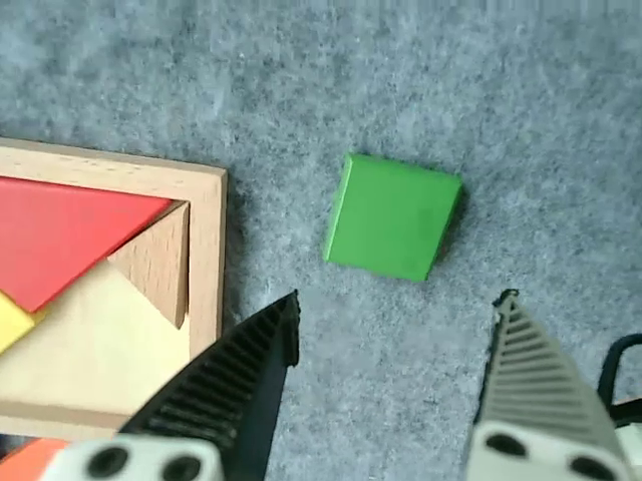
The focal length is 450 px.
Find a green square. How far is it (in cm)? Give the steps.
Location: (394, 215)
Edge pixels: (334, 203), (446, 232)
Apparent span = √((446 - 334)² + (232 - 203)²) = 116 px
Real span ≈ 3.5 cm
Depth = focal length × real span / apparent span = 450 × 3.5 / 116 = 13.6 cm
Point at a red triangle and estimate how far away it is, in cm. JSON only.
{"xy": [71, 234], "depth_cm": 14.2}
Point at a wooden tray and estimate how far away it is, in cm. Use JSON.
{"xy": [209, 251], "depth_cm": 14.5}
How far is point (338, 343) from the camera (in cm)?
17.0
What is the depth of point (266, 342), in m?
0.108
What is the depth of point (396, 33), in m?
0.125
